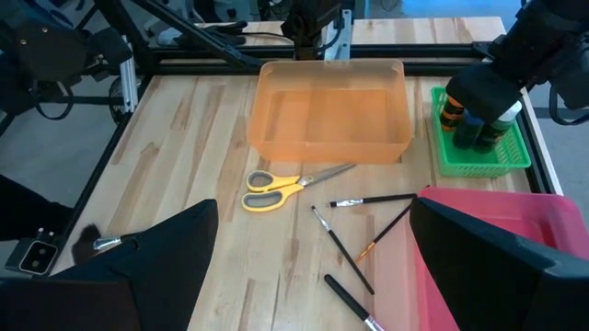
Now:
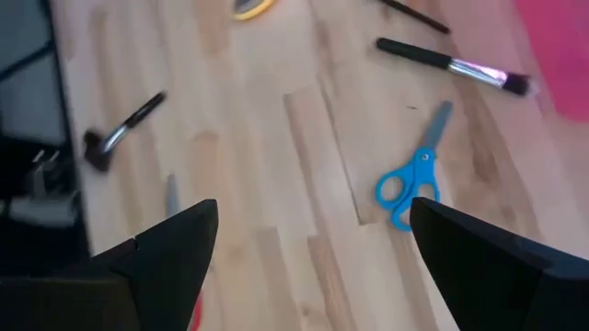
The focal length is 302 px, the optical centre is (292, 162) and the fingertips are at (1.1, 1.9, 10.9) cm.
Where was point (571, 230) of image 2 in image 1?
out of view
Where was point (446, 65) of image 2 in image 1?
[364, 319]
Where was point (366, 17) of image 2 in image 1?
[326, 253]
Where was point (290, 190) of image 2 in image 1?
out of view
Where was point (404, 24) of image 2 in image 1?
[348, 272]
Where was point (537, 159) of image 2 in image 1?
out of view
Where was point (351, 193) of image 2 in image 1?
out of view
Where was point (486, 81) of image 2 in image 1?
out of view
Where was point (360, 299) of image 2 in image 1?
out of view
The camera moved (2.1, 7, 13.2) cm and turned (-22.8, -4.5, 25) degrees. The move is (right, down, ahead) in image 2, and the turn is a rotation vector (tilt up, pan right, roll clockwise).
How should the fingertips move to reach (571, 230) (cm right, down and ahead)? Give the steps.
In image 1: out of view, so can't triangulate
Depth by eye ≈ 24.5 cm
Right of the camera ≈ 23.0 cm
Down from the camera ≈ 5.6 cm
Offset = (right, down, depth) − fingertips = (23.0, 5.6, 24.5) − (1.1, 1.9, 10.9) = (21.9, 3.7, 13.6) cm
Between the fingers? no
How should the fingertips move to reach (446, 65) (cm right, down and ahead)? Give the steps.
In image 1: (364, 319)
Lens distortion: small
Corrected for the turn = (364, 319) rotated by (22.8, 4.5, -25) degrees = (413, 147)
Disparity in y = 147 − 65 = 82 px
Pixels from centre = 147 − 162 = -15 px
Depth = (focal length × move down − pixels from centre × move ahead) / disparity = (302 × 7 − (-15) × 13.2) / 82 = (2114 − (-198)) / 82 = 2312 / 82 = 28.2 cm
Right of the camera ≈ 14.6 cm
Down from the camera ≈ -9.2 cm
Offset = (right, down, depth) − fingertips = (14.6, -9.2, 28.2) − (1.1, 1.9, 10.9) = (13.5, -11.1, 17.3) cm
Between the fingers? no
